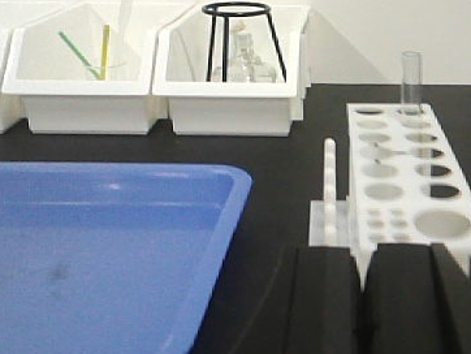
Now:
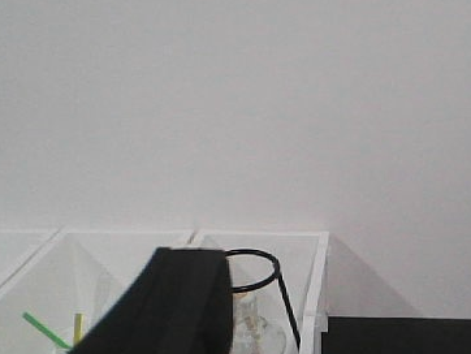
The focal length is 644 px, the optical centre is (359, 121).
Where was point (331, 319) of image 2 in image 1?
[314, 84]
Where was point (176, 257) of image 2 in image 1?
on the gripper
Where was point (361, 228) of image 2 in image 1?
[337, 3]
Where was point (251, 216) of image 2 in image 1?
out of view
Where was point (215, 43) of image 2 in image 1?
out of view
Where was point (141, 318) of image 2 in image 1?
on the gripper
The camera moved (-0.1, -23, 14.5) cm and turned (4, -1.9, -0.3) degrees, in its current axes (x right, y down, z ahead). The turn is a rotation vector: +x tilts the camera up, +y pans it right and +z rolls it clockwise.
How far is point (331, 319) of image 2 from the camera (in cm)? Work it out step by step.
In image 1: (314, 84)
Lens distortion: small
Corrected for the turn = (314, 84) rotated by (-4, 1.9, 0.3) degrees = (336, 129)
Parallax in y = 129 − 319 = -190 px
Pixels from centre = 129 − 121 = 8 px
Depth = (focal length × move down − pixels from centre × move ahead) ÷ parallax = (644 × (-23) − 8 × 14.5) ÷ (-190) = (-14812 − 116) ÷ (-190) = -14928 ÷ (-190) = 78.6 cm
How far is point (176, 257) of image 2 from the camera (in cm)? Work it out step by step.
In image 1: it moves with the camera, so can't triangulate
Depth by eye ≈ 10.5 cm
